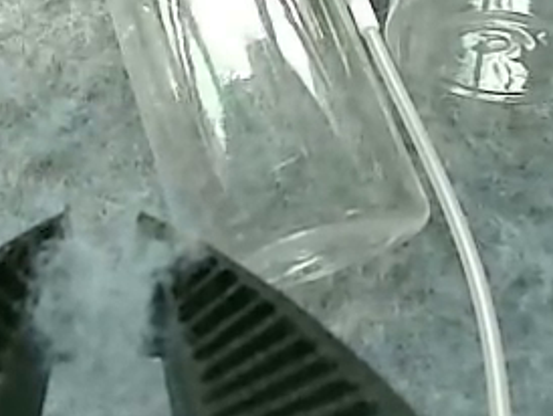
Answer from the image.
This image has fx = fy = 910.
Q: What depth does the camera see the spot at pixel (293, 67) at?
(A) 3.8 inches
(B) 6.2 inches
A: B
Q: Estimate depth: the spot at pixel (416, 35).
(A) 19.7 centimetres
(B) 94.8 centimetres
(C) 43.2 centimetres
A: A
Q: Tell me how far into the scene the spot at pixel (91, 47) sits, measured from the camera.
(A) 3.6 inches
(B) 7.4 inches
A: B
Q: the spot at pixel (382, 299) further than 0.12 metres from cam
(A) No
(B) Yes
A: B
